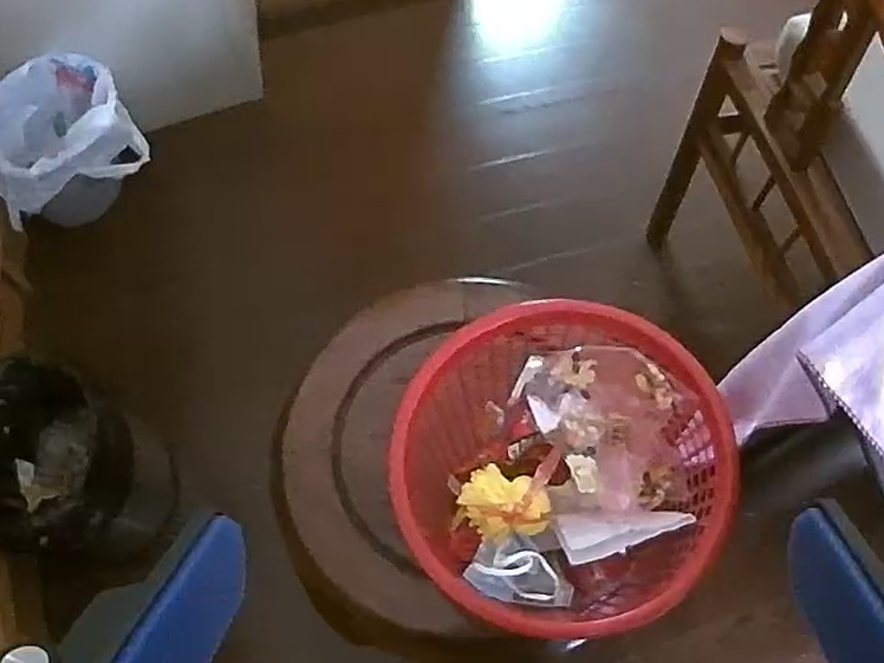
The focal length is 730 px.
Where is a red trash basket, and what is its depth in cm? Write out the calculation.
Location: (441, 417)
Edges: (388, 469), (738, 469)
Apparent size = 738 - 388 = 350 px
Actual size ≈ 21.0 cm
Depth = focal length * actual size / apparent size = 730 * 21.0 / 350 = 43.8 cm
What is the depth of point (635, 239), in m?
1.178
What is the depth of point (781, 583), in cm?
93.3
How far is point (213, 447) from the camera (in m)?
0.991
